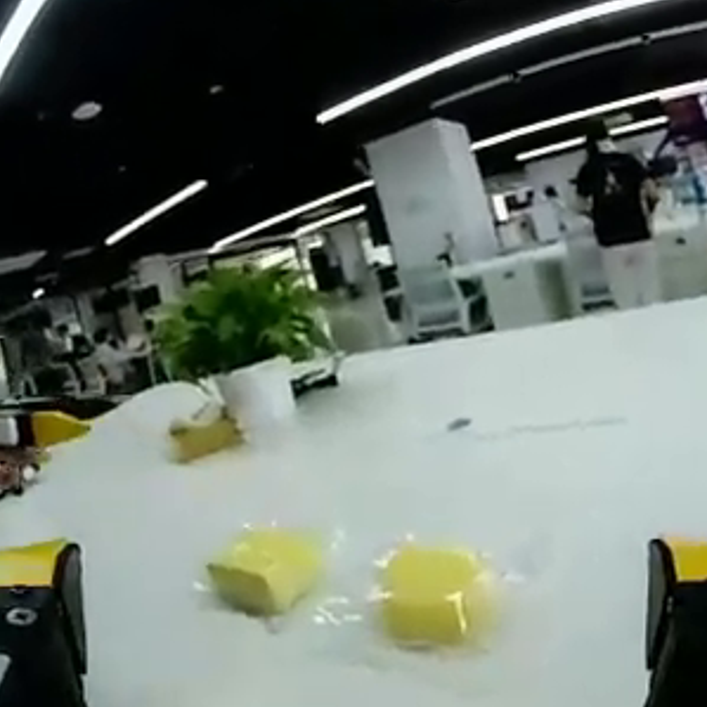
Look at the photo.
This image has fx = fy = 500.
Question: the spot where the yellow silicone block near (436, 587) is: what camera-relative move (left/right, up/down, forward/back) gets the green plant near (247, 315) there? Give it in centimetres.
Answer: right by 26.4 cm; down by 19.6 cm; back by 62.2 cm

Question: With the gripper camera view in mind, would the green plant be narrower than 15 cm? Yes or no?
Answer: no

